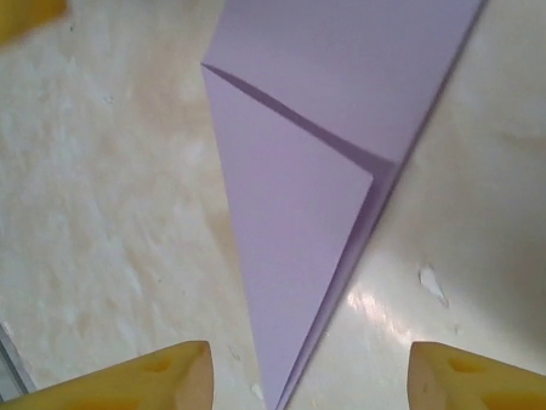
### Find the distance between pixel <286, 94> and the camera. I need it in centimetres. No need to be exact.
17

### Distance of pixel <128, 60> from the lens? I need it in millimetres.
229

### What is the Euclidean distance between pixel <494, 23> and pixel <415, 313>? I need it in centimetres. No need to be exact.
8

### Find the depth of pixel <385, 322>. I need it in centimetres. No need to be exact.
14

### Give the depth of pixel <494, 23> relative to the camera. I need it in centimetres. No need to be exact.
12

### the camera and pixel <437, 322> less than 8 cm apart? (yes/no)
no

